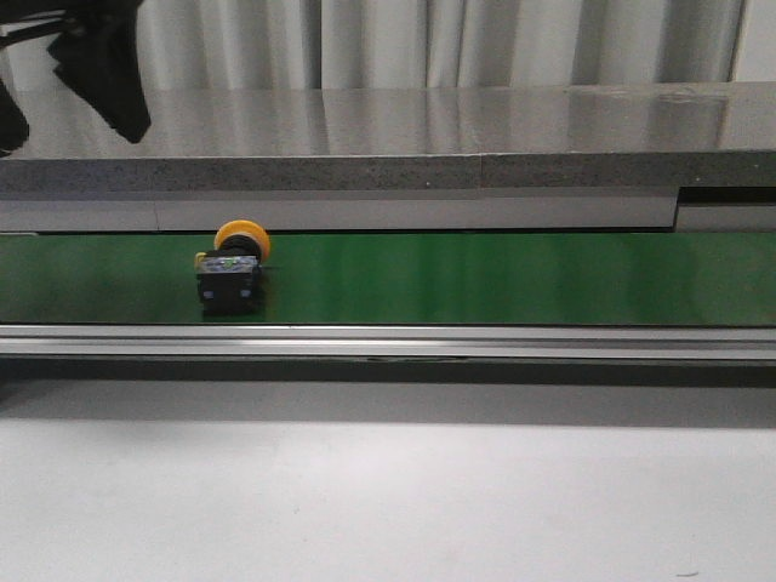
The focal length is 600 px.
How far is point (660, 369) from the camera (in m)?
0.423
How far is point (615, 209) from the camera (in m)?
0.678
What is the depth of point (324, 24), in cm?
118.3
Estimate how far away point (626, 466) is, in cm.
33.8
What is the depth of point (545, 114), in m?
1.243
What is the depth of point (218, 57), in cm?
127.8
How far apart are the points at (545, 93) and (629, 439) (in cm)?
100.5
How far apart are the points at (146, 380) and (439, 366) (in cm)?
21.0
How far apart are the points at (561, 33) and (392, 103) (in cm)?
36.1
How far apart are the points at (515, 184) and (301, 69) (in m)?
0.737
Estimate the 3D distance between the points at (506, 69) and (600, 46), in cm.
20.2
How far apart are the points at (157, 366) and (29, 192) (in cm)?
38.4
